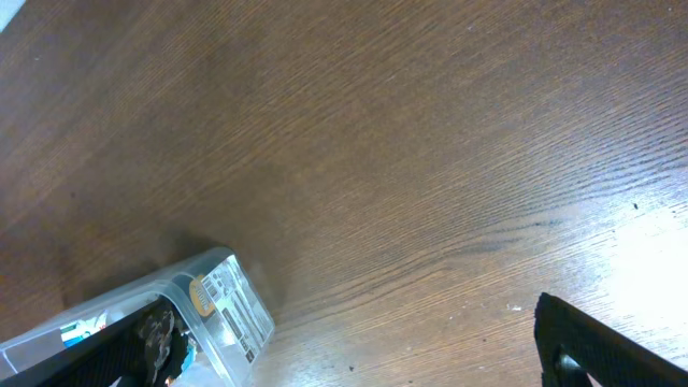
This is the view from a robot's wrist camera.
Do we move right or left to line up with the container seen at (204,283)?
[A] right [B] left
B

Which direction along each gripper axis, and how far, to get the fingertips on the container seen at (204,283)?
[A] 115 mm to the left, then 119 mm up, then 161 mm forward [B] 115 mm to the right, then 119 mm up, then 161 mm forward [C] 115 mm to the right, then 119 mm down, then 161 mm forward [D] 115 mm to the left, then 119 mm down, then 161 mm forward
D

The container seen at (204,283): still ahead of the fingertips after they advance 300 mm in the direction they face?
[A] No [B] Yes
A

